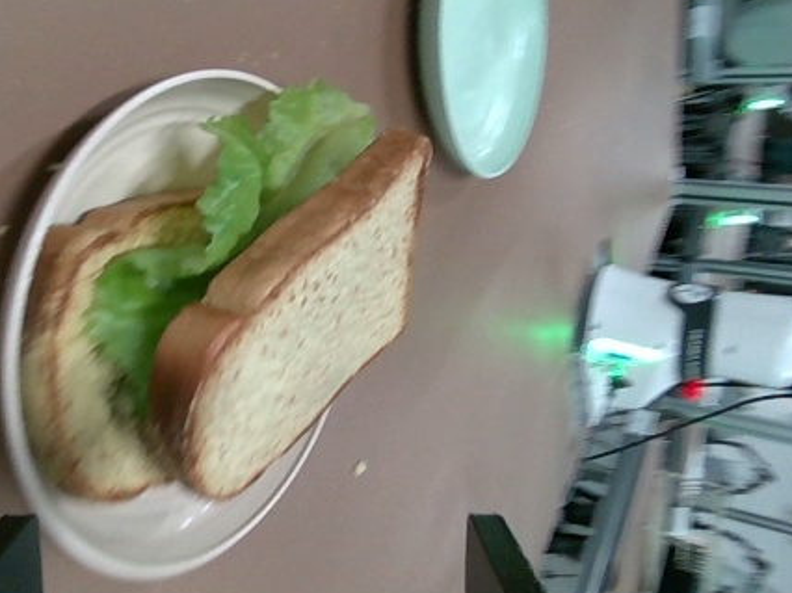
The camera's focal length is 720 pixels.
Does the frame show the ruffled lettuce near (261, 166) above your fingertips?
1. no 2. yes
2. yes

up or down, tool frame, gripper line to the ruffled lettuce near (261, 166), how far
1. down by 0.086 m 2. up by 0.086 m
2. up by 0.086 m

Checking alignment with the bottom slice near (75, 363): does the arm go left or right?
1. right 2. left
2. left

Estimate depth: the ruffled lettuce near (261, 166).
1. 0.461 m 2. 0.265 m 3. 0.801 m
2. 0.265 m

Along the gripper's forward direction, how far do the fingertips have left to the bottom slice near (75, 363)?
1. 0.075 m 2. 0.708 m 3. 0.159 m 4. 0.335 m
1. 0.075 m

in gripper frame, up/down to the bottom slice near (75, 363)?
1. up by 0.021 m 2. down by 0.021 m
1. up by 0.021 m

